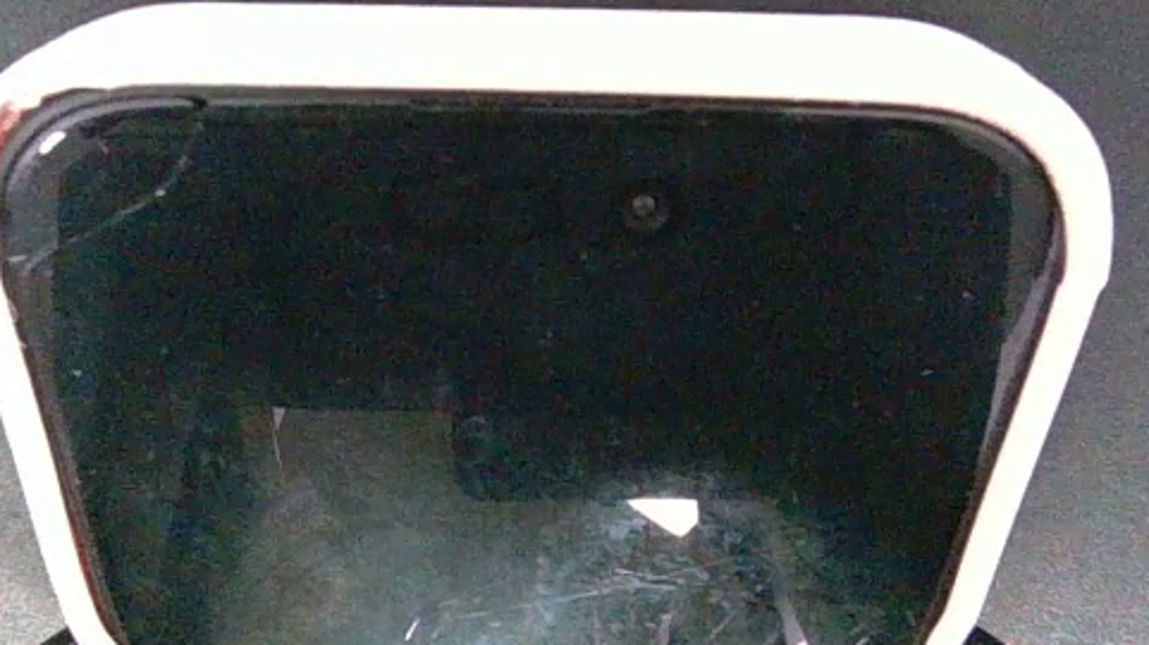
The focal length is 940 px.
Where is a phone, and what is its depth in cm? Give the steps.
Position in the image: (526, 404)
Opposite edges: (13, 450), (1036, 455)
Size in the image = √((1036 − 13)² + (455 − 450)²) = 1023 px
Real size ≈ 8.6 cm
Distance from the camera = focal length × real size ÷ size in the image = 940 × 8.6 ÷ 1023 = 7.9 cm
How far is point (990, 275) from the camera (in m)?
0.07
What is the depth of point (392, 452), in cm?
7.8
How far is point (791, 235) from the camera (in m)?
0.07
